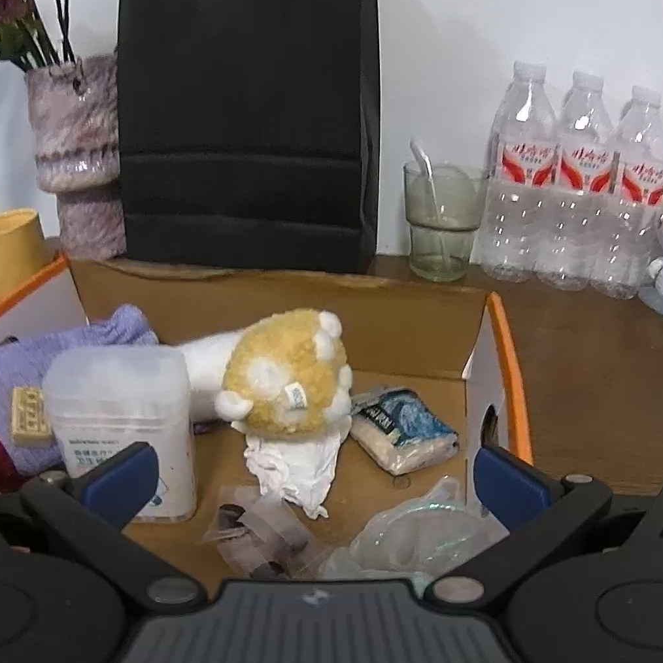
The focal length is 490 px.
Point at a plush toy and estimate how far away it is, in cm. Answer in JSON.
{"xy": [289, 378], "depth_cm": 21.6}
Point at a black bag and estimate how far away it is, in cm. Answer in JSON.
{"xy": [249, 86], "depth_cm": 39.1}
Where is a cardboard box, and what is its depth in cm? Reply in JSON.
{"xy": [434, 340], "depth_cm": 32.3}
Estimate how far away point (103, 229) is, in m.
0.525
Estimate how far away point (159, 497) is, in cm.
21.4
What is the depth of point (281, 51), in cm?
36.7
